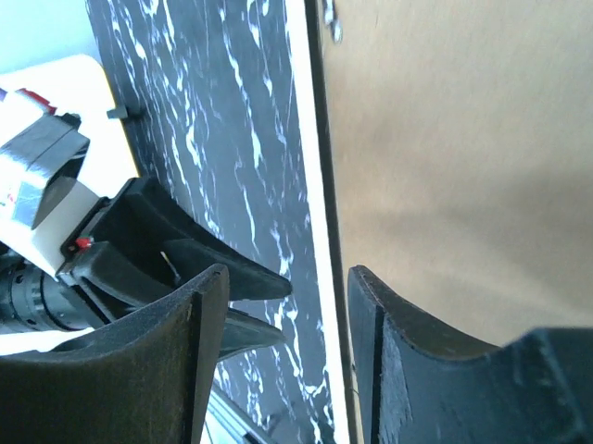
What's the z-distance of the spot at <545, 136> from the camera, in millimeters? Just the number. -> 141
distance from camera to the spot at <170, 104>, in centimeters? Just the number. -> 42.1
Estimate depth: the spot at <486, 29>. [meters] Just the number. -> 0.143
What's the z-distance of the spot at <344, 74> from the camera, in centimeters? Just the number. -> 20.3
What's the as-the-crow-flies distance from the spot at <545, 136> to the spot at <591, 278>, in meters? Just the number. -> 0.054
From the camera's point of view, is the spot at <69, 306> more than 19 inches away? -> nope
